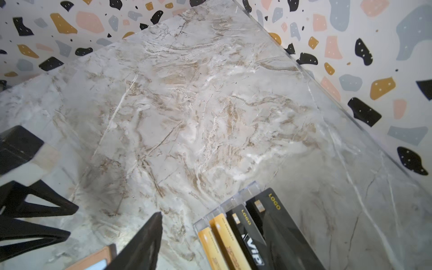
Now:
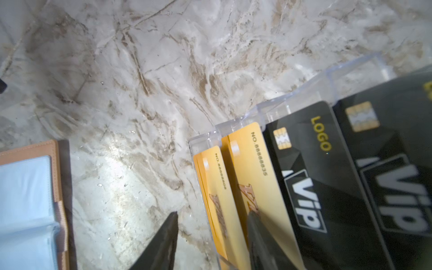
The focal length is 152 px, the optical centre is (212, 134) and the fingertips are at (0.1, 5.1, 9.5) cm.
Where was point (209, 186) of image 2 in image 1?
[210, 252]
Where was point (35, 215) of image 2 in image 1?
out of view
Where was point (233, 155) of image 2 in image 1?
[218, 230]
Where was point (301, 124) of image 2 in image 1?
[239, 212]
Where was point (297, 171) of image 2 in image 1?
[246, 235]
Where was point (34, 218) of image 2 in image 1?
out of view
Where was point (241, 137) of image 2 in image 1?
[219, 220]
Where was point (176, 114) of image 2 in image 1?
[182, 205]
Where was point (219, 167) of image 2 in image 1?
[212, 239]
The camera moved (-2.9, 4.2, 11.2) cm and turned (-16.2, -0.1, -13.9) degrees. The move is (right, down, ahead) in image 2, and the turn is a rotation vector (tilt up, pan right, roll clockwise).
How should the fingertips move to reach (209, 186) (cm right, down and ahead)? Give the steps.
In image 1: (210, 252)
Lens distortion: small, but non-square pixels can throw off triangulation
Depth by eye ~ 13.0 cm
Right of the camera ~ -0.3 cm
Down from the camera ~ 4.2 cm
Offset = (right, down, depth) - fingertips = (-0.3, 4.2, 13.0) - (0.1, 5.1, 9.5) = (-0.4, -0.9, 3.5) cm
Between the fingers? no
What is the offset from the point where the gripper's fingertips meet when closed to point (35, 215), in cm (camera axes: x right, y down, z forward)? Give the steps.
In image 1: out of view, so can't triangulate
Depth by eye ~ 14.1 cm
Right of the camera ~ -16.5 cm
Down from the camera ~ 7.1 cm
Offset = (right, down, depth) - fingertips = (-16.5, 7.1, 14.1) - (0.1, 5.1, 9.5) = (-16.6, 2.0, 4.6) cm
Between the fingers? no
